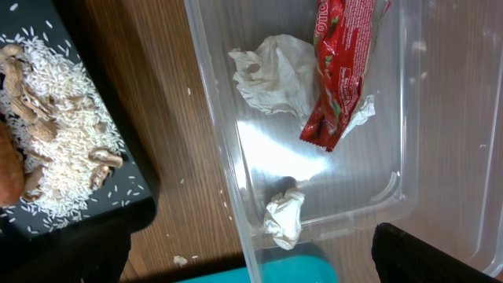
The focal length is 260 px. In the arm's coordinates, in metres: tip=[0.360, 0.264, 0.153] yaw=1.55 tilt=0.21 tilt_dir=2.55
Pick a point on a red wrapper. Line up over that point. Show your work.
Red wrapper: at (343, 32)
Going straight down, the gripper lands at: (233, 131)
Error right in the image ≈ 0.078 m
Error up in the image ≈ 0.085 m
Image right, in the arm's axes = (cos(yaw), sin(yaw)) = (cos(1.55), sin(1.55)) = (0.021, 1.000)
Image up, in the arm's axes = (-sin(yaw), cos(yaw)) = (-1.000, 0.021)
Move = error right × image right + error up × image up = 0.078 × (0.021, 1.000) + 0.085 × (-1.000, 0.021) = (-0.083, 0.080) m
New position = tip + move = (0.360, 0.264) + (-0.083, 0.080) = (0.277, 0.344) m
Distance to move = √((-0.083)² + 0.080²) = 0.115 m
Lined up before the move (within 0.02 m)? 0.115 ≥ 0.02, so no
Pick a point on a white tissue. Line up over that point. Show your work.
White tissue: at (281, 219)
Going straight down, the gripper lands at: (233, 131)
Error right in the image ≈ 0.045 m
Error up in the image ≈ -0.079 m
Image right, in the arm's axes = (cos(yaw), sin(yaw)) = (cos(1.55), sin(1.55)) = (0.021, 1.000)
Image up, in the arm's axes = (-sin(yaw), cos(yaw)) = (-1.000, 0.021)
Move = error right × image right + error up × image up = 0.045 × (0.021, 1.000) + (-0.079) × (-1.000, 0.021) = (0.080, 0.043) m
New position = tip + move = (0.360, 0.264) + (0.080, 0.043) = (0.440, 0.307) m
Distance to move = √(0.080² + 0.043²) = 0.091 m
Lined up before the move (within 0.02 m)? 0.091 ≥ 0.02, so no
